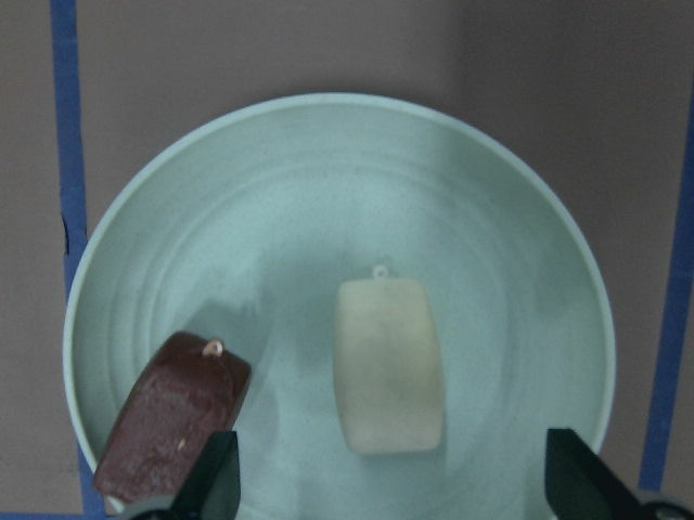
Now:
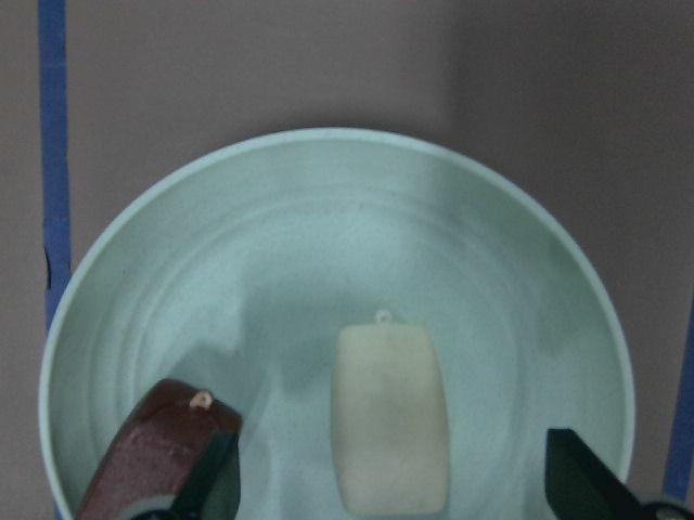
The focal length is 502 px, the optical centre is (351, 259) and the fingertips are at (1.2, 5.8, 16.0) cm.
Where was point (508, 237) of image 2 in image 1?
[496, 196]
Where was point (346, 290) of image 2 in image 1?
[345, 249]
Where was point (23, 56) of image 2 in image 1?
[37, 35]
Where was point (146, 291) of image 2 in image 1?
[159, 254]
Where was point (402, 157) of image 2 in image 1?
[394, 120]
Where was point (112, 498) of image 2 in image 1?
[134, 438]
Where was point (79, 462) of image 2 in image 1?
[101, 413]
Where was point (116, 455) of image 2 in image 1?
[137, 397]
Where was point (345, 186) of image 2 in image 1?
[342, 150]
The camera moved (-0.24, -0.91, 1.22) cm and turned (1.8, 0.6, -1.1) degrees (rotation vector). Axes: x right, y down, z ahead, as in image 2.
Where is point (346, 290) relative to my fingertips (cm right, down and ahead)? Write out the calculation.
In image 1: (345, 249)
Lens distortion: small
With the camera's turn undone = (345, 249) rotated by (-1.8, -0.6, 1.1) degrees = (340, 265)
Shift in y = 265 - 290 = -25 px
Pixels from centre = 265 - 259 = 6 px
Depth = (focal length × move down - pixels from centre × move ahead) / shift = (502 × (-0.91) - 6 × 1.22) / (-25) = (-456.82 - 7.32) / (-25) = -464.14 / (-25) = 18.6 cm
Right of the camera = (x - centre x) × depth / focal length = (346 - 351) × 18.6 / 502 = -0.2 cm
Down from the camera = (y - centre y) × depth / focal length = (290 - 259) × 18.6 / 502 = 1.1 cm
From the fingertips = (right, down, depth) - fingertips = (-0.2, 1.1, 18.6) - (1.2, 5.8, 16.0) = (-1.4, -4.7, 2.6) cm
Would the fingertips close on that exact spot? no
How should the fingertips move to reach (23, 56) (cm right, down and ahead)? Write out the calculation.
In image 1: (37, 35)
Lens distortion: small
With the camera's turn undone = (37, 35) rotated by (-1.8, -0.6, 1.1) degrees = (38, 46)
Shift in x = 38 - 23 = 15 px
Pixels from centre = 38 - 351 = -313 px
Depth = (focal length × move right - pixels from centre × move ahead) / shift = (502 × (-0.24) - (-313) × 1.22) / 15 = (-120.48 - (-381.86)) / 15 = 261.38 / 15 = 17.4 cm
Right of the camera = (x - centre x) × depth / focal length = (23 - 351) × 17.4 / 502 = -11.4 cm
Down from the camera = (y - centre y) × depth / focal length = (56 - 259) × 17.4 / 502 = -7.0 cm
From the fingertips = (right, down, depth) - fingertips = (-11.4, -7.0, 17.4) - (1.2, 5.8, 16.0) = (-12.6, -12.8, 1.4) cm
Would the fingertips close on that exact spot? no
